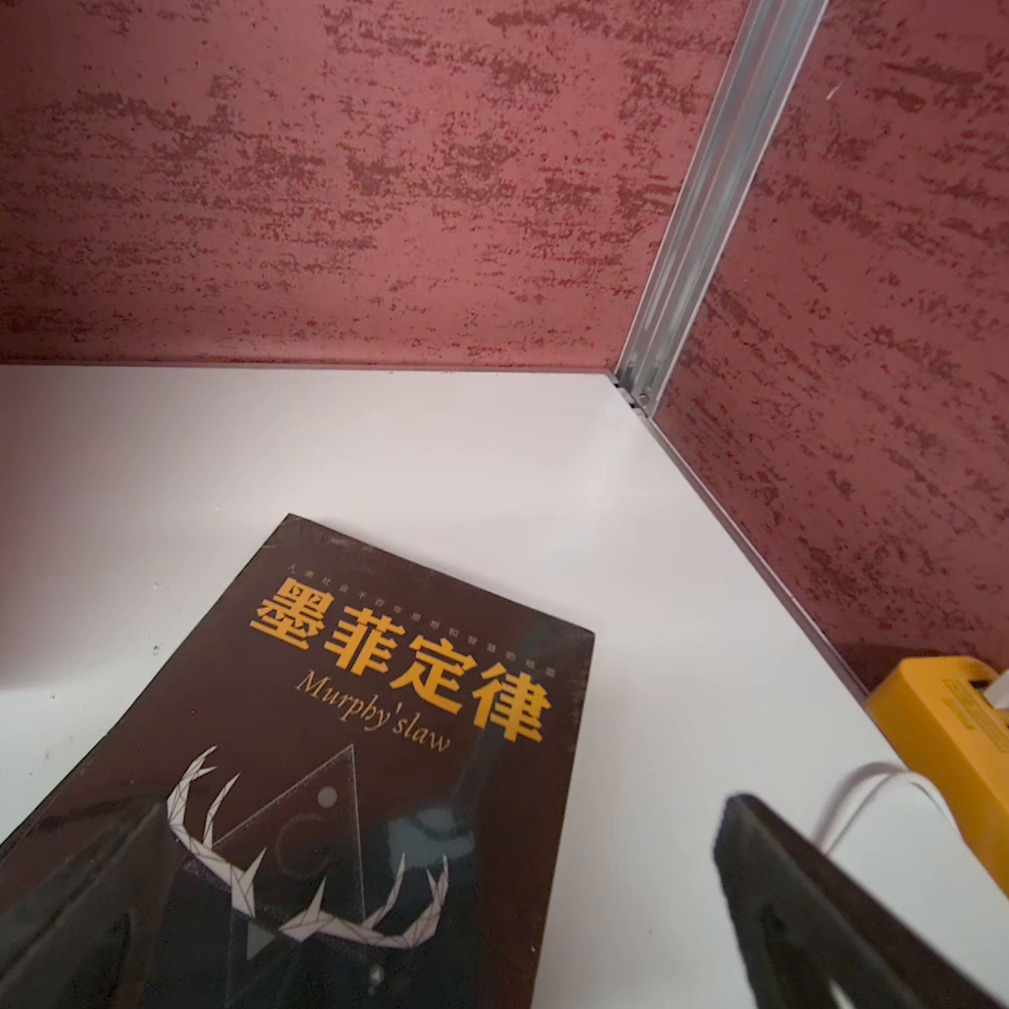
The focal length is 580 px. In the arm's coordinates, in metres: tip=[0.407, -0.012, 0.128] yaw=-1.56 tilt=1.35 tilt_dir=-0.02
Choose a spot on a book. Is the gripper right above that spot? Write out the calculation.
Book: at (380, 641)
Going straight down, the gripper lands at: (404, 993)
Offset right in the picture ~ -0.015 m
Offset up in the picture ~ 0.105 m
Picture right, in the arm's axes = (cos(yaw), sin(yaw)) = (cos(-1.56), sin(-1.56)) = (0.011, -1.000)
Picture up, in the arm's axes = (-sin(yaw), cos(yaw)) = (1.000, 0.011)
Move = offset right * picture right + offset up * picture up = -0.015 * (0.011, -1.000) + 0.105 * (1.000, 0.011) = (0.105, 0.016) m
New position = tip + move = (0.407, -0.012) + (0.105, 0.016) = (0.512, 0.004) m
Distance to move = sqrt(0.105**2 + 0.016**2) = 0.106 m
Lined up (within 0.02 m)? 0.106 >= 0.02, so no
